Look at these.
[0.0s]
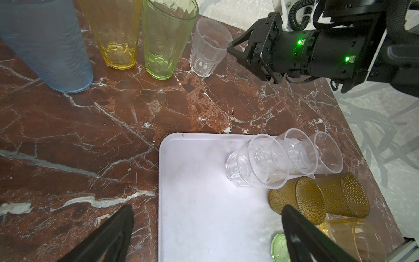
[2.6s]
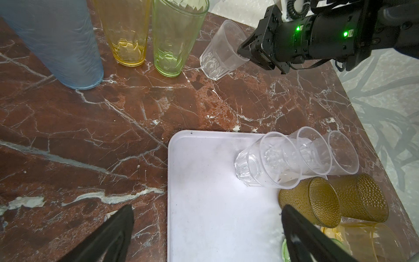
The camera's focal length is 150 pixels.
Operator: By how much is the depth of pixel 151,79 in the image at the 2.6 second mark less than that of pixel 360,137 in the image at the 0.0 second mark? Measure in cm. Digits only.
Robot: 28.6
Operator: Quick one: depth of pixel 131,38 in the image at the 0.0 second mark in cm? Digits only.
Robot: 25.4
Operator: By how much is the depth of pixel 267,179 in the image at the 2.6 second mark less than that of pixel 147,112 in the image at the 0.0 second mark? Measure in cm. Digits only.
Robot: 7.2
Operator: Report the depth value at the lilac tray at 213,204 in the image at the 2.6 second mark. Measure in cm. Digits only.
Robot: 25.5
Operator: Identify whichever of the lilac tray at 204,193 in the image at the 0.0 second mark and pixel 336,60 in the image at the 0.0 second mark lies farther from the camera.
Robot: lilac tray at 204,193 in the image at the 0.0 second mark
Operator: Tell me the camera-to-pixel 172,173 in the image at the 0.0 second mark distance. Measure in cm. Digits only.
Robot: 25.9
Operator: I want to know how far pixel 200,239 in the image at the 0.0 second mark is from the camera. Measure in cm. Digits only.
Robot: 23.9
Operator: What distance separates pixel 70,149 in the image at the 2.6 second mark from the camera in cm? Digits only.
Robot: 21.5
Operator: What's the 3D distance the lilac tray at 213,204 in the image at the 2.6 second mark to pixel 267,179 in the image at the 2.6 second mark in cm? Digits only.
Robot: 10.3
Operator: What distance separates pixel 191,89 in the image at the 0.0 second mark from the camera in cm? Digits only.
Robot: 34.7
